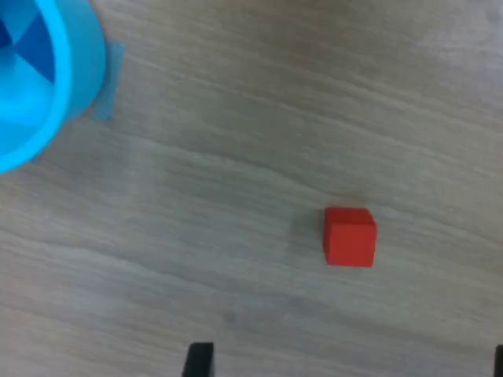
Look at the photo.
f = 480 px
**Question:** Can you estimate how wide the red cube near 350,237 actually is? (in inches)
**Answer:** 1.1 in

